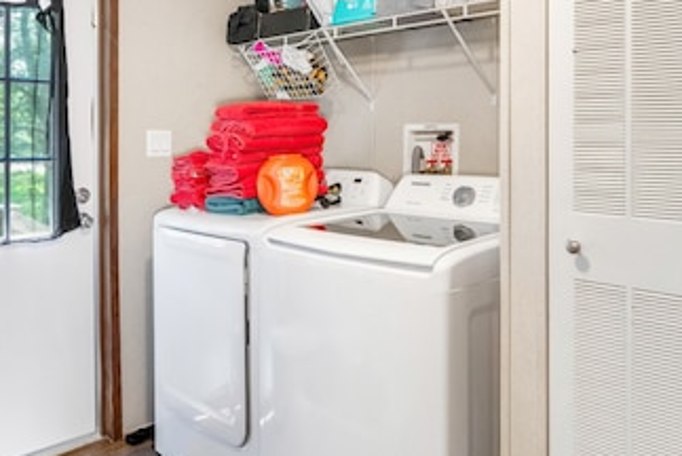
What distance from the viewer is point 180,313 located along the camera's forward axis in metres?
2.47

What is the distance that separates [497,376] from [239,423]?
100 centimetres

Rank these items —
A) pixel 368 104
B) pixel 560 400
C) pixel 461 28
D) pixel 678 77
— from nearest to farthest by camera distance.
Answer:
pixel 678 77 < pixel 560 400 < pixel 461 28 < pixel 368 104

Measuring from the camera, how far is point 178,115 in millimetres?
2811

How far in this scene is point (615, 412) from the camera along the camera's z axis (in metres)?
1.25

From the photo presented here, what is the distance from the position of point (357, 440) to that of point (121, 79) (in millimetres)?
1751

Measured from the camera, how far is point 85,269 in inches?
107

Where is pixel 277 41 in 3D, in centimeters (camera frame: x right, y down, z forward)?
(-28, -83, 268)

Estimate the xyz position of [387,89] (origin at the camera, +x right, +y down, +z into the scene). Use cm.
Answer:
(20, -60, 262)

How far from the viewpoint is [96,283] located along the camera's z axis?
2751 mm

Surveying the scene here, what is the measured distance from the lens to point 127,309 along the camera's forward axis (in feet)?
9.10

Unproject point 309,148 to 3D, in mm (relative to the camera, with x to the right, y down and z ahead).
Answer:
(-132, -344, 2636)

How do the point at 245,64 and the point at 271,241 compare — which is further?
the point at 245,64

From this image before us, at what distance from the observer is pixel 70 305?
8.87 feet

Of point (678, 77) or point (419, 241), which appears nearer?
point (678, 77)

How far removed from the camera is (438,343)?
5.00 ft

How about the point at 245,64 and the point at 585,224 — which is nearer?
the point at 585,224

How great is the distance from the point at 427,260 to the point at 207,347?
1.11 m

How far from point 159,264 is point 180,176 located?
1.23 ft

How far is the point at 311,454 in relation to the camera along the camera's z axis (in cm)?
189

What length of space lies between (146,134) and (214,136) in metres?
0.38

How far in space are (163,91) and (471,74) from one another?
4.45 ft

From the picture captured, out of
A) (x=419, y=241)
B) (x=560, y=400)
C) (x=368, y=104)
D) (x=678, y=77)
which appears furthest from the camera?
(x=368, y=104)
